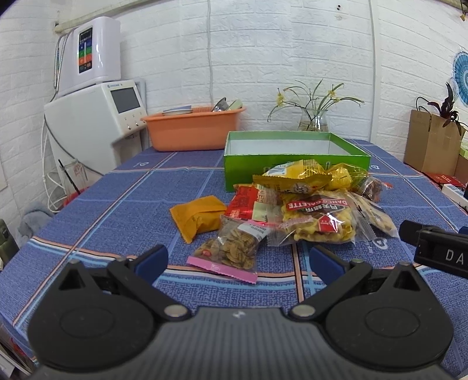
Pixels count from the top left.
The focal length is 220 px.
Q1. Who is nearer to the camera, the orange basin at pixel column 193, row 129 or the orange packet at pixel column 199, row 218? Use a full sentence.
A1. Between the orange basin at pixel column 193, row 129 and the orange packet at pixel column 199, row 218, the lens is nearest to the orange packet.

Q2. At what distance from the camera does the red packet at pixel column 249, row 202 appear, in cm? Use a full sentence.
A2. The camera is separated from the red packet at pixel column 249, row 202 by 30.6 cm.

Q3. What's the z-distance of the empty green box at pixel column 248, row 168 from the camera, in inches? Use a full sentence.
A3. In camera coordinates, the empty green box at pixel column 248, row 168 has a depth of 14.8 in.

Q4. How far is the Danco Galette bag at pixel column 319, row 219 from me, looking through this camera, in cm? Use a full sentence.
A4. The estimated depth of the Danco Galette bag at pixel column 319, row 219 from the camera is 22.4 cm.

